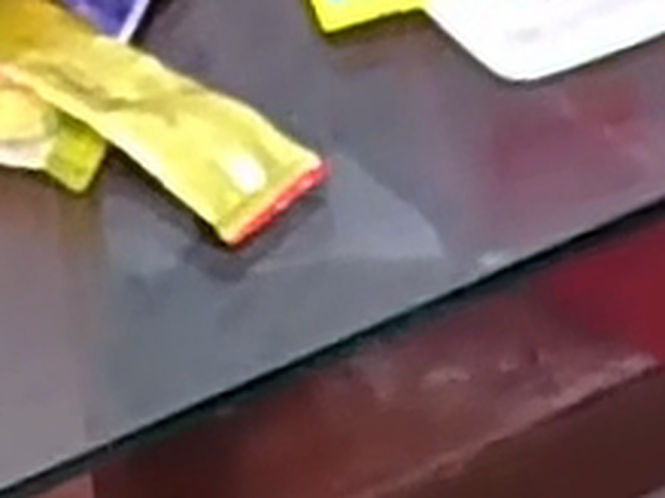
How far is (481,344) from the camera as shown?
2.859ft

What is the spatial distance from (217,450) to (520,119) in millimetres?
384

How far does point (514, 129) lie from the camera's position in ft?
1.62

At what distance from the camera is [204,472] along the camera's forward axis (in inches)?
33.25

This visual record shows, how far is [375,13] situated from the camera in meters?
0.50

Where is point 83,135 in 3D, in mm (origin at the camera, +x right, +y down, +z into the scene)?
(-58, -27, 456)

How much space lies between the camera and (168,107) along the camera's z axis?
1.525 ft

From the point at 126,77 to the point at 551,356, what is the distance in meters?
0.43

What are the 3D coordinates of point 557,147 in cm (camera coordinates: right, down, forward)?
(5.5, -2.5, 49.6)

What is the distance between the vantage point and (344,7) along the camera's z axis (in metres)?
0.50

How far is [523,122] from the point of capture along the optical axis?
495mm

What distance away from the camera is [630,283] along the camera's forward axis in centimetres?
85.6

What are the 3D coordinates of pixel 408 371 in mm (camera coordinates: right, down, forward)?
(33, 54, 869)

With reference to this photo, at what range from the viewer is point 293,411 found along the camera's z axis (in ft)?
2.81
